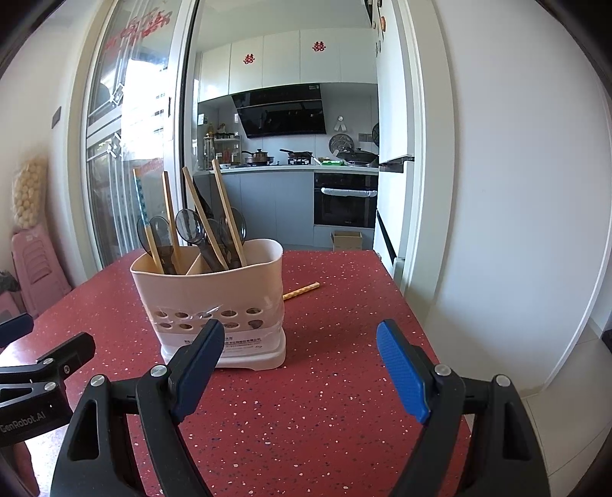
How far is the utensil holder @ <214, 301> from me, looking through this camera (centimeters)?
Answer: 21 cm
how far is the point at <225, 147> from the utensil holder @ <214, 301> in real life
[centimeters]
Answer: 261 cm
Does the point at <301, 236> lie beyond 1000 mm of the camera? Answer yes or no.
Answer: yes
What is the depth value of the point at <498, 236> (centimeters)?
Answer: 38 cm
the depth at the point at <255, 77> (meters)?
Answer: 1.71 m
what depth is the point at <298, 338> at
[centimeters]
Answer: 30 cm
